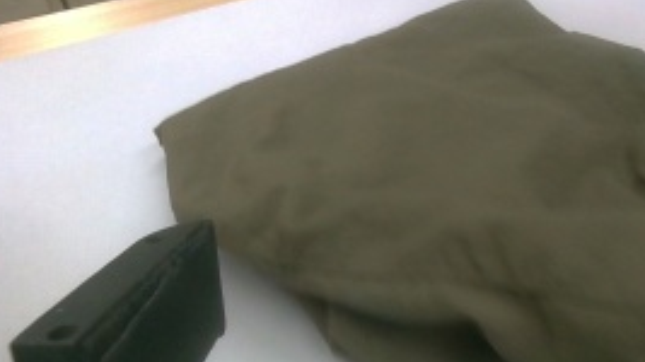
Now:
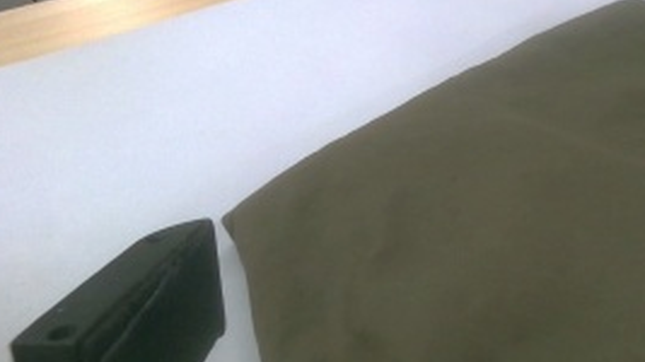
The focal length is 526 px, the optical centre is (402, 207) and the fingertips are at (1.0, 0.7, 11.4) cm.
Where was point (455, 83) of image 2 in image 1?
[349, 48]
